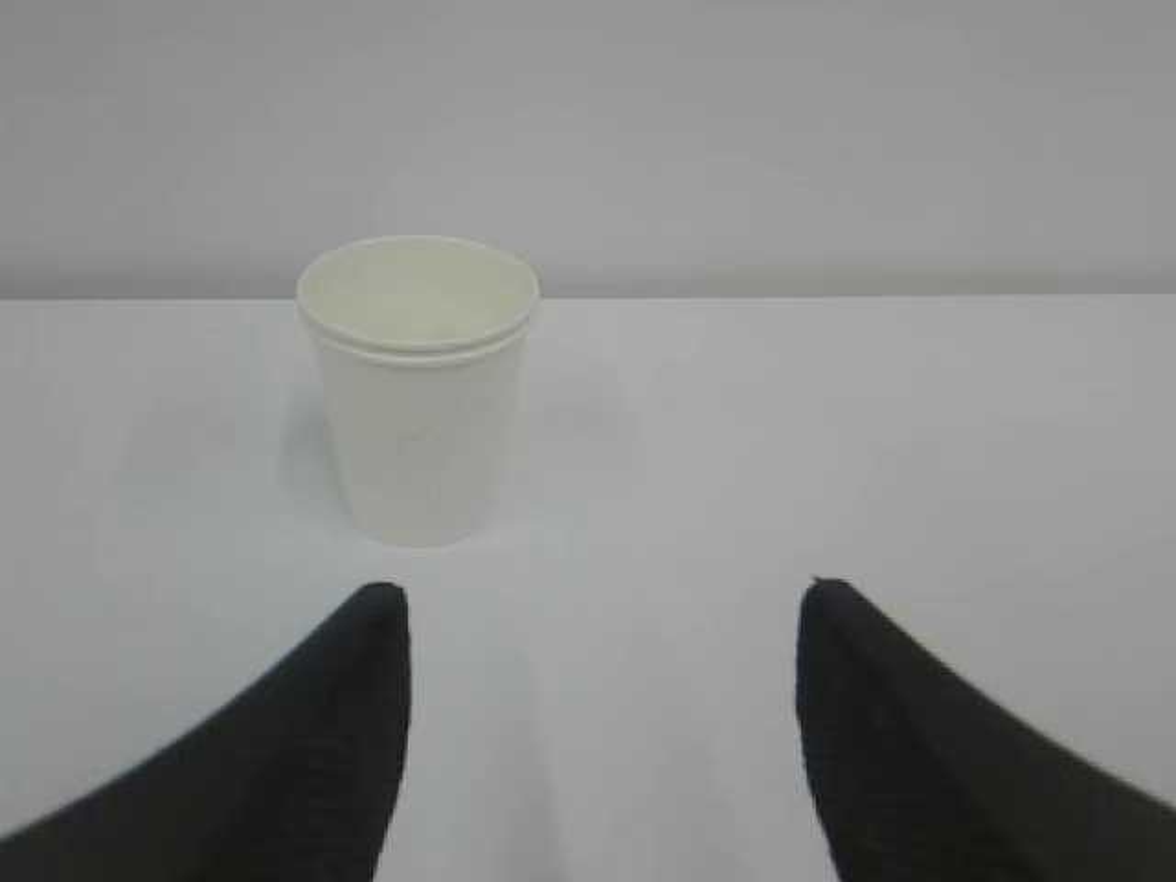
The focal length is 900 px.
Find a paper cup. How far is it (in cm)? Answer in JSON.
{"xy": [419, 394], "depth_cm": 26.2}
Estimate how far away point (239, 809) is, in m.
0.070
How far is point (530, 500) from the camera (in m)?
0.328
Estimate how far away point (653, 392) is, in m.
0.398
